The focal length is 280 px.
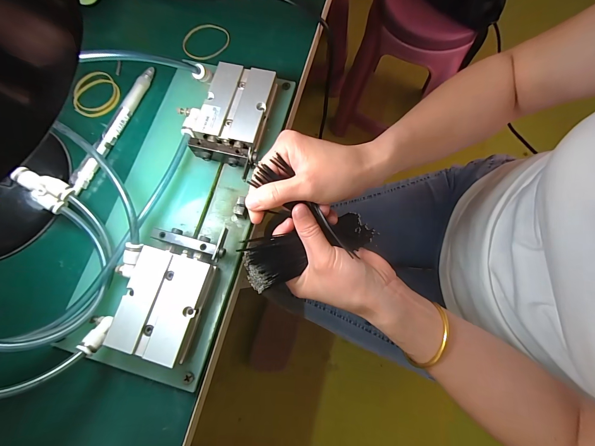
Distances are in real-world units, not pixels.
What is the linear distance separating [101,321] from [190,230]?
0.297 ft

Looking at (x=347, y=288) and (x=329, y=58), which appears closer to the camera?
(x=347, y=288)

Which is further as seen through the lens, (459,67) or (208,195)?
(459,67)

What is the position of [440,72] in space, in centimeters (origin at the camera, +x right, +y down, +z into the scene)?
(36.9, -39.0, 73.1)

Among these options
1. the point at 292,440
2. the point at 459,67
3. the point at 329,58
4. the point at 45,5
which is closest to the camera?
the point at 45,5

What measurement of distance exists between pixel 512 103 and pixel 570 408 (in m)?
0.275

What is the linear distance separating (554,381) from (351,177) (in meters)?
0.244

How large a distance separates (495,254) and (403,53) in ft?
1.998

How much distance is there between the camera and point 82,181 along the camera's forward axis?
0.833 ft

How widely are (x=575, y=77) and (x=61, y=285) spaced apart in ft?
1.486

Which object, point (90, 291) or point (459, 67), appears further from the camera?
point (459, 67)

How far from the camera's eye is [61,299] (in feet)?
0.755

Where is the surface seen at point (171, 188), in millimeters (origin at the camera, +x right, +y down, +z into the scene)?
(-112, -31, 251)

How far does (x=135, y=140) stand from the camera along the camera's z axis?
10.80 inches

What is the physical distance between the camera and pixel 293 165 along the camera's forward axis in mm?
228

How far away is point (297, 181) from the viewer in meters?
0.214

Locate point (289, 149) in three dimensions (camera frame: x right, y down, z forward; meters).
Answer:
(-0.007, -0.058, 0.223)

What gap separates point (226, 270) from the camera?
0.229 meters

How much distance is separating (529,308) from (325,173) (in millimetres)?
240

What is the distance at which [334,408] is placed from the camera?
3.269 ft

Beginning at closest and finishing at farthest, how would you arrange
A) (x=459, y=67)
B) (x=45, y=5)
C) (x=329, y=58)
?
1. (x=45, y=5)
2. (x=459, y=67)
3. (x=329, y=58)

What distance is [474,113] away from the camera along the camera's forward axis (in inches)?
10.84

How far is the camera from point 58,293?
0.761 ft
